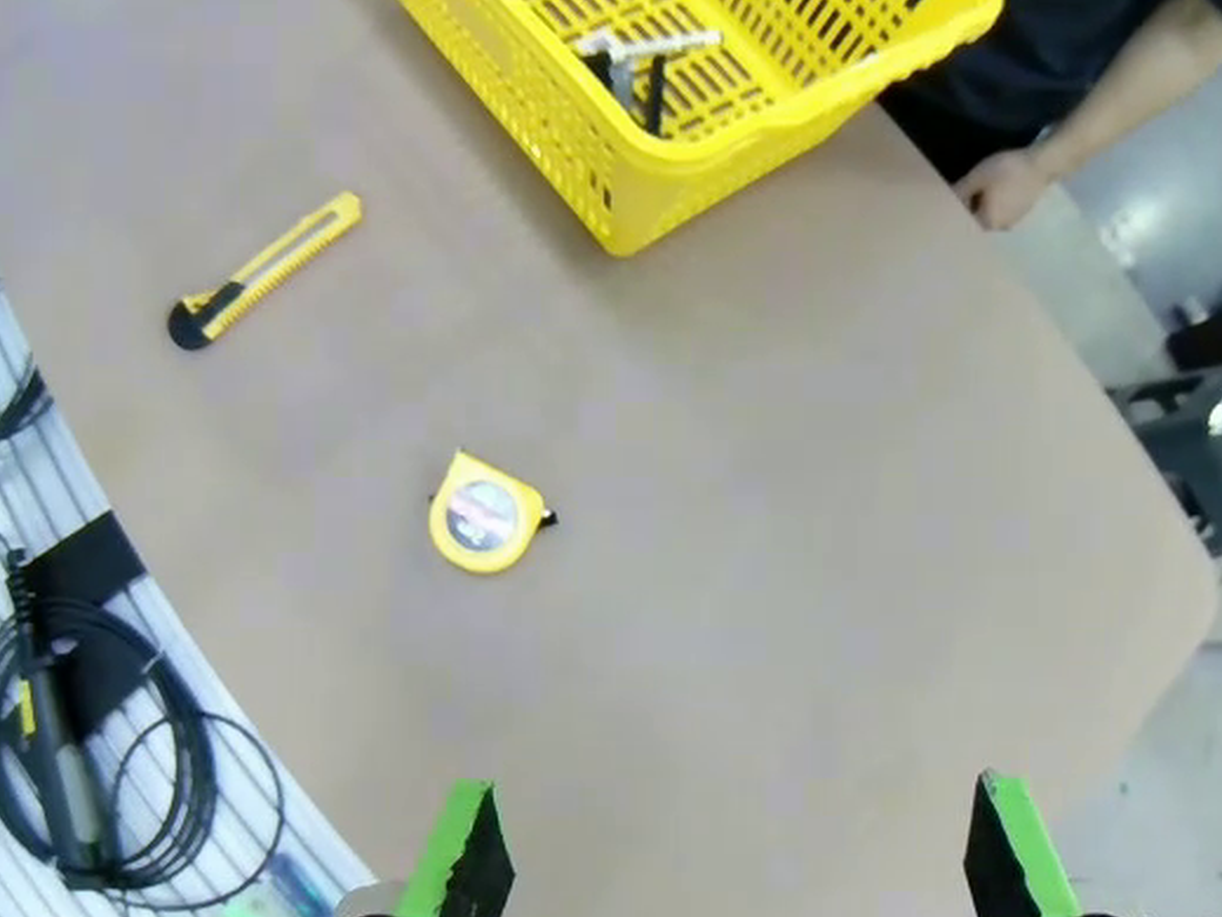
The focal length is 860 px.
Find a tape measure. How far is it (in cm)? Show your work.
Location: (485, 513)
Endpoints: (434, 494), (528, 544)
Size in pixels = sqrt((528 - 434)^2 + (544 - 494)^2) = 106 px
Actual size ≈ 6.0 cm
Distance from the camera = focal length * actual size / size in pixels = 860 * 6.0 / 106 = 48.7 cm
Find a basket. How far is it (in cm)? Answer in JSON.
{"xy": [826, 27], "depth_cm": 49.8}
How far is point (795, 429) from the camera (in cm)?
53.5
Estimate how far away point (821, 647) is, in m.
0.52
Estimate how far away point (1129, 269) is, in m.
1.79
